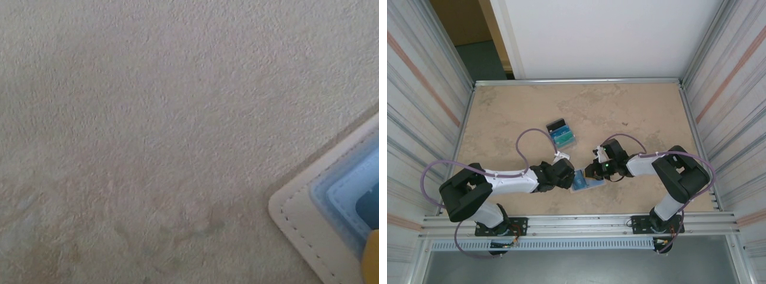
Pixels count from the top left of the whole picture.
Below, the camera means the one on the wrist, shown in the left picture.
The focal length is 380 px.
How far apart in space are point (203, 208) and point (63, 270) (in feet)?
0.15

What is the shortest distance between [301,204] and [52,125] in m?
0.08

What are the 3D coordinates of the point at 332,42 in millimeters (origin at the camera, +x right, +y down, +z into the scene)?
(41, -29, 108)

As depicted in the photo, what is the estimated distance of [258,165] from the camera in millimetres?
107

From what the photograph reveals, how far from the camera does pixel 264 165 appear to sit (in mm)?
107

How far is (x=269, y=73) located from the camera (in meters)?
0.11

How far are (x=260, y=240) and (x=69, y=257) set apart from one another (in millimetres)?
55

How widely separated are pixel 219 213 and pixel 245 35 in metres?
0.05

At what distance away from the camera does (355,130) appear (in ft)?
0.34

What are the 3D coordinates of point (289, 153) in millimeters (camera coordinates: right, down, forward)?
(28, 3, 107)

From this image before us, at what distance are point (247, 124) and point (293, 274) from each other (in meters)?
0.04

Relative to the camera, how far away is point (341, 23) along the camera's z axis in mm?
108

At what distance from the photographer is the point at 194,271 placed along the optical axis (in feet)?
0.35

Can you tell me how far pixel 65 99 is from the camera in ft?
0.38

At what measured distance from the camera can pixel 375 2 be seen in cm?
10.7

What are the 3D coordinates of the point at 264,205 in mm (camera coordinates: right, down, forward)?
(21, 18, 107)

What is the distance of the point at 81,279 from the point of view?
110 mm

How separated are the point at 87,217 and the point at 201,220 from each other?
3.4cm
